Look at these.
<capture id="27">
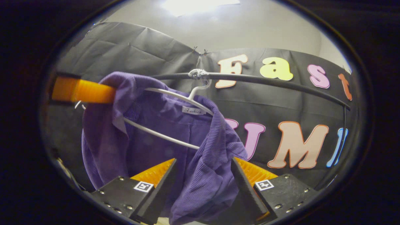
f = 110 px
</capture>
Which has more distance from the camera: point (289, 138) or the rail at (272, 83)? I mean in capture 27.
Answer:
Point (289, 138).
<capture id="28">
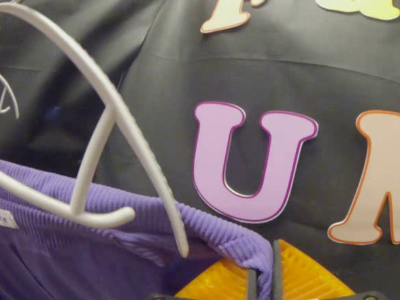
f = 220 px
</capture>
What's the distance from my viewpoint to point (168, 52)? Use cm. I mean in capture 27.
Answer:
Around 75.9 cm.
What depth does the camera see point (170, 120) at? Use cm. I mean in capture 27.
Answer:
Around 20.2 cm.
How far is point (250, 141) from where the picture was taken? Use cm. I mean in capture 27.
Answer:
Around 50.6 cm.
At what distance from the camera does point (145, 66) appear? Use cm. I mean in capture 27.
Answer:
Around 60.8 cm.
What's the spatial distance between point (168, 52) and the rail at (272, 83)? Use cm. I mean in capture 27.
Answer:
Around 90.8 cm.
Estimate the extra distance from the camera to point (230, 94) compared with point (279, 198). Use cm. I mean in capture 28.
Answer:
Around 6.5 cm.
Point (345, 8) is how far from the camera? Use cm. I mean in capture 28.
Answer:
Around 34.1 cm.
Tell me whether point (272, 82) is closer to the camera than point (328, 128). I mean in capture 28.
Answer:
No.
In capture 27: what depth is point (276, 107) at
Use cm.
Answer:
Around 45.8 cm.
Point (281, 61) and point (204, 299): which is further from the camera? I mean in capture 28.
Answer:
Point (281, 61).
